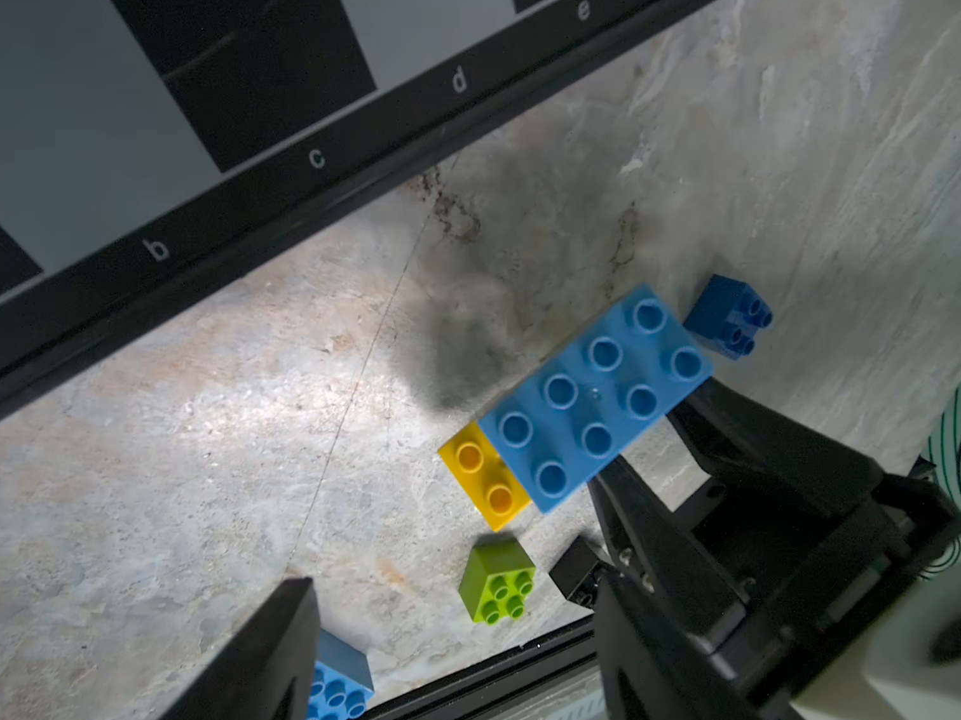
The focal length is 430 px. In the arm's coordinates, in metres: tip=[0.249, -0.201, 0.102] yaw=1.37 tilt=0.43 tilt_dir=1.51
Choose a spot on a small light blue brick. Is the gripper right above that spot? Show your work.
Small light blue brick: at (341, 693)
Spot straight below the gripper: (360, 401)
Offset right in the image ≈ -0.026 m
Offset up in the image ≈ -0.135 m
Image right, in the arm's axes = (cos(yaw), sin(yaw)) = (cos(1.37), sin(1.37)) = (0.199, 0.980)
Image up, in the arm's axes = (-sin(yaw), cos(yaw)) = (-0.980, 0.199)
Move = offset right * image right + offset up * image up = -0.026 * (0.199, 0.980) + (-0.135) * (-0.980, 0.199) = (0.127, -0.052) m
Target = tip + move = (0.249, -0.201) + (0.127, -0.052) = (0.376, -0.253) m
Distance to move = sqrt(0.127^2 + (-0.052)^2) = 0.137 m
Lined up (within 0.02 m)? 0.137 >= 0.02, so no
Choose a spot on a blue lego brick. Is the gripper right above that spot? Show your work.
Blue lego brick: at (583, 407)
Spot straight below the gripper: (360, 401)
Offset right in the image ≈ 0.059 m
Offset up in the image ≈ 0.014 m
Image right, in the arm's axes = (cos(yaw), sin(yaw)) = (cos(1.37), sin(1.37)) = (0.199, 0.980)
Image up, in the arm's axes = (-sin(yaw), cos(yaw)) = (-0.980, 0.199)
Move = offset right * image right + offset up * image up = 0.059 * (0.199, 0.980) + 0.014 * (-0.980, 0.199) = (-0.002, 0.061) m
Target = tip + move = (0.249, -0.201) + (-0.002, 0.061) = (0.247, -0.140) m
Distance to move = sqrt((-0.002)^2 + 0.061^2) = 0.061 m
Lined up (within 0.02 m)? 0.061 >= 0.02, so no
